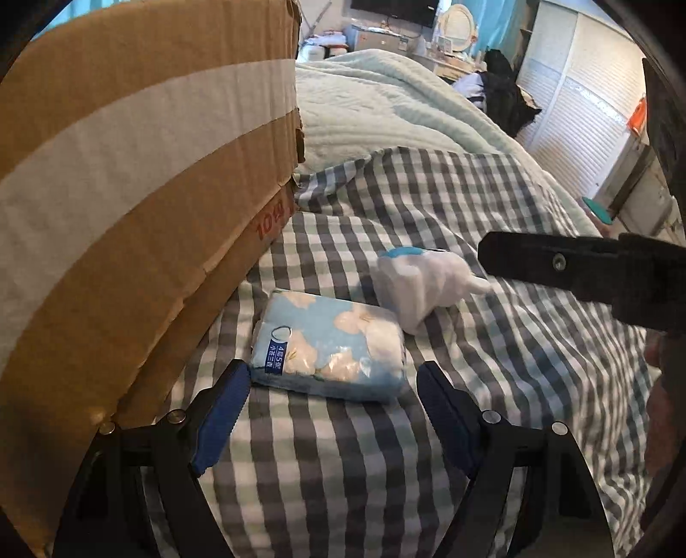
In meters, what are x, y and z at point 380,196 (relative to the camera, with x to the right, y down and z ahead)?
(0.034, -0.071, 0.188)

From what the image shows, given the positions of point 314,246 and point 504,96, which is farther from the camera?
point 504,96

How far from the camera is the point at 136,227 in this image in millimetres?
55

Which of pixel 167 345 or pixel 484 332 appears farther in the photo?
pixel 484 332

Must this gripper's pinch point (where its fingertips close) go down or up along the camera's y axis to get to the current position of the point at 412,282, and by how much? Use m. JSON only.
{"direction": "up", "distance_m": 0.039}

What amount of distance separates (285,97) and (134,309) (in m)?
0.106

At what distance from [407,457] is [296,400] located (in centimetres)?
5.9

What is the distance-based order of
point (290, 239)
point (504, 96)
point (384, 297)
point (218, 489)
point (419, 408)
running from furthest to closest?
point (504, 96) > point (290, 239) > point (384, 297) > point (419, 408) > point (218, 489)

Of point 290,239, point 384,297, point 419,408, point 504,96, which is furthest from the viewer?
point 504,96

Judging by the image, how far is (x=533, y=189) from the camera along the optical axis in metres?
0.184

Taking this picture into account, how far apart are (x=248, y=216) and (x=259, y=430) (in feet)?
0.321

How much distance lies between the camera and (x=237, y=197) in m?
0.099

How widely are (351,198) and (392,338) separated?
11.2 centimetres

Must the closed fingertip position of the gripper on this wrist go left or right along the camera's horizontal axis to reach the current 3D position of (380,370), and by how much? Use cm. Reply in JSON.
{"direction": "right", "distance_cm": 2.1}

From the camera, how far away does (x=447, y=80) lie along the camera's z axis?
143.4cm

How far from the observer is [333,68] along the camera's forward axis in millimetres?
411

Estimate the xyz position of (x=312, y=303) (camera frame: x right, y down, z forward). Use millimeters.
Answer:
(-11, 6, 130)

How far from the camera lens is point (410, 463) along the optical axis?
0.100 meters

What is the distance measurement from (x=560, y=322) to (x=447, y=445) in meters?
0.168

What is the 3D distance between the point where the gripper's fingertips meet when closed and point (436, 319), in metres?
0.064

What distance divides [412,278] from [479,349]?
7.2 centimetres

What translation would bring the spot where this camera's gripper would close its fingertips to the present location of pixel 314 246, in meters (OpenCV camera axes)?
(-0.013, -0.063, 0.035)

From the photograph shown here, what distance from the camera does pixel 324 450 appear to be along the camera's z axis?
10.1 centimetres

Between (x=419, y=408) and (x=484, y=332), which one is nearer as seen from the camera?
(x=419, y=408)

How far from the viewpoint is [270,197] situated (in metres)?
0.129

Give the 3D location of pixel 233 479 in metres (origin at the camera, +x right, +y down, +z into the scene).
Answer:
(-0.044, 0.081, 0.086)

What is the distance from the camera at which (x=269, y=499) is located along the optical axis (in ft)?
0.279
